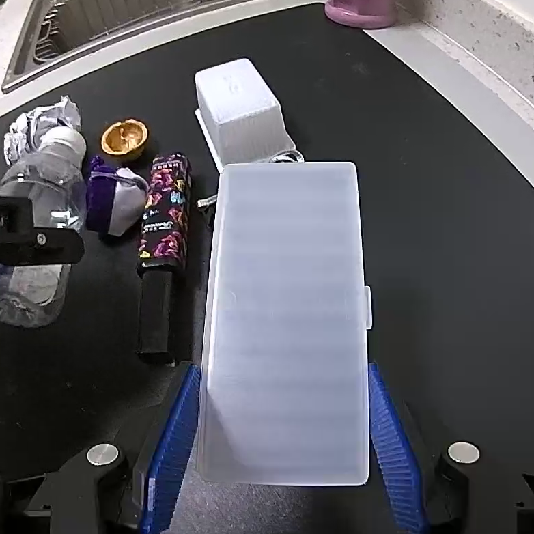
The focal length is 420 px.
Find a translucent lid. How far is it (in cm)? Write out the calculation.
Pixel: (287, 313)
Opposite edges: (205, 324), (368, 324)
Size in pixels = 368 - 205 = 163 px
Real size ≈ 4.7 cm
Distance = focal length × real size / size in pixels = 420 × 4.7 / 163 = 12.1 cm
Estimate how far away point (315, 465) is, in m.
0.104
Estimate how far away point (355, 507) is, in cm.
15.6
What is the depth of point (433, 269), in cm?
21.3
